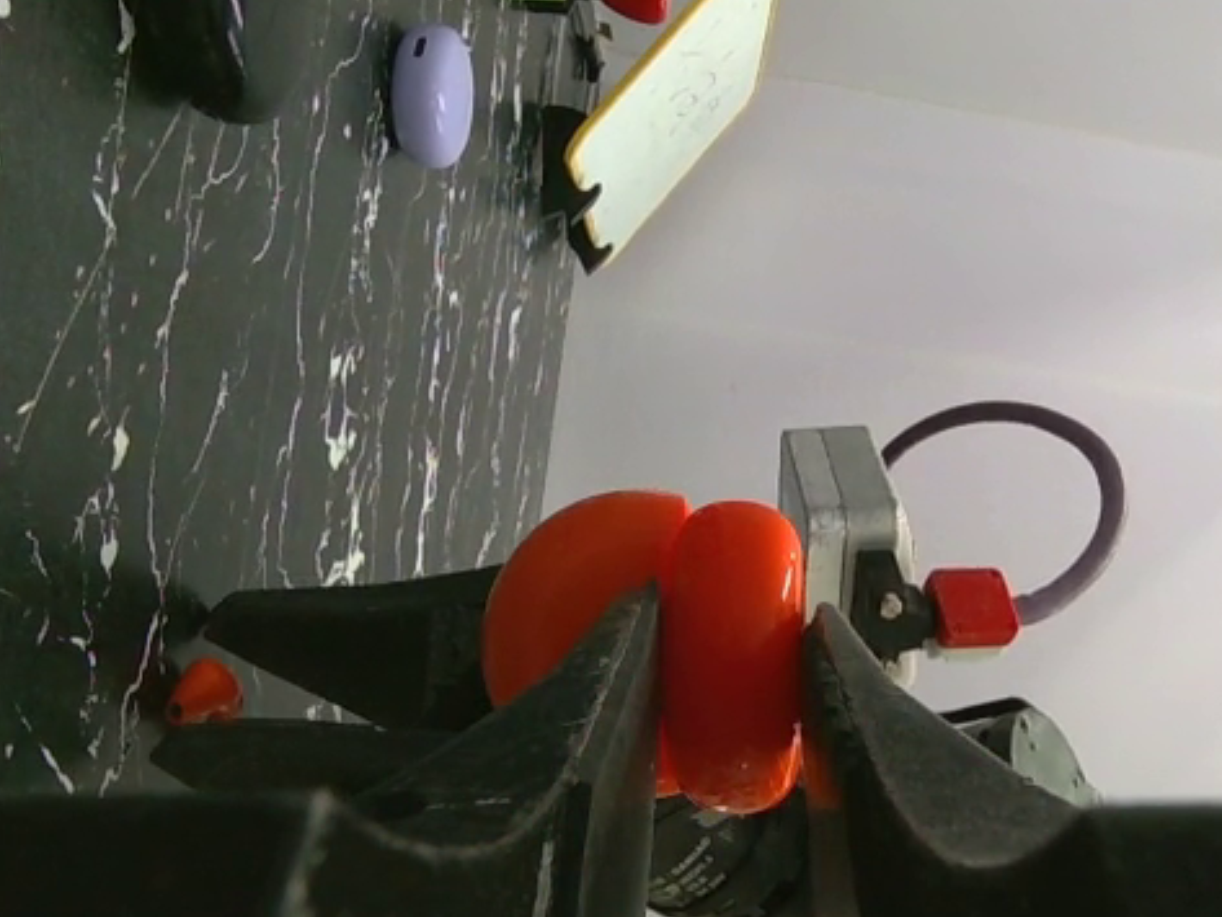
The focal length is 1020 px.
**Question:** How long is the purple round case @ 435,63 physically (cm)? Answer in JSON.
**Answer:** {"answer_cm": 4.6}

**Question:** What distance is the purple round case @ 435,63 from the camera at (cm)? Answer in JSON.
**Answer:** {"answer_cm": 34.3}

